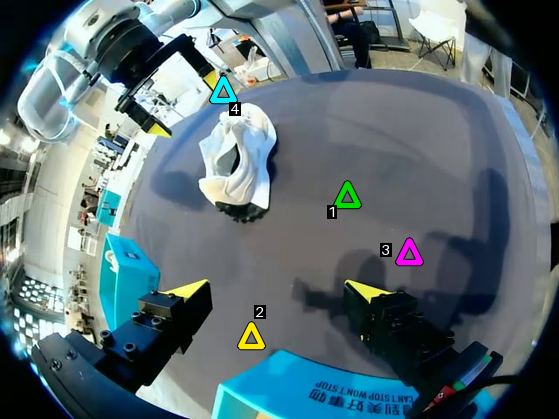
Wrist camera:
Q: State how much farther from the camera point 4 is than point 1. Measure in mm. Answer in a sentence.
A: Point 4 is farther by 2091 millimeters.
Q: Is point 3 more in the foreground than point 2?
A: yes
